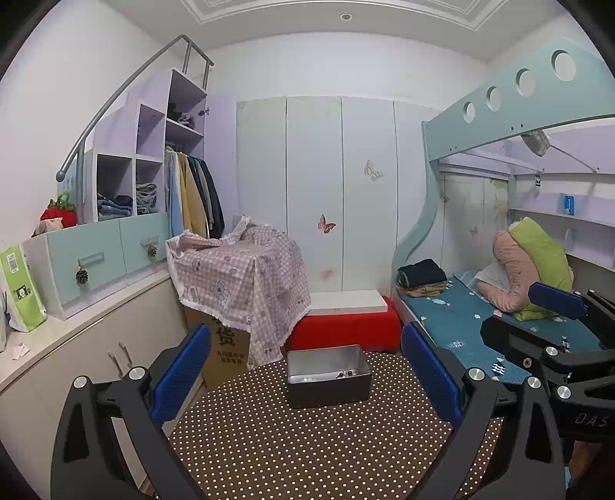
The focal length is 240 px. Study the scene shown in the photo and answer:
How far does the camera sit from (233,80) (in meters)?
1.437

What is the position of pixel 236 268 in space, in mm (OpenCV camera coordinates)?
(-301, 42, 970)

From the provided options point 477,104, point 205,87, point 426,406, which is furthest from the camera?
point 205,87

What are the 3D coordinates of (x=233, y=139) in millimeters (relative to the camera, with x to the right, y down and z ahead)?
(-540, -855, 1499)

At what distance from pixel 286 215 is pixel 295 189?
19.6 centimetres

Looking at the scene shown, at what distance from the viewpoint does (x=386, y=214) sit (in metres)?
1.637

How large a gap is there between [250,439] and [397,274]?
1.560 metres

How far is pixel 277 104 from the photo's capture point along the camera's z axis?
1488mm

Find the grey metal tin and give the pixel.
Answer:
[329,375]

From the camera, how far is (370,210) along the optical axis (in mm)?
1639

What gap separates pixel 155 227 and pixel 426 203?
175.0 cm

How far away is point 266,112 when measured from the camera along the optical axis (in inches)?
59.21

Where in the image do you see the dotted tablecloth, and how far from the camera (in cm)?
(308, 442), 28.6 cm

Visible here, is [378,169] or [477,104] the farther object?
[378,169]

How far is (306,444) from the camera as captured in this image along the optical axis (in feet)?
0.921

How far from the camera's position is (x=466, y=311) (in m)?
1.163

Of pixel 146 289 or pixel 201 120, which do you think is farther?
pixel 201 120

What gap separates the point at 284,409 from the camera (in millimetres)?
358

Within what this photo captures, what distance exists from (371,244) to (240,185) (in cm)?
104.9
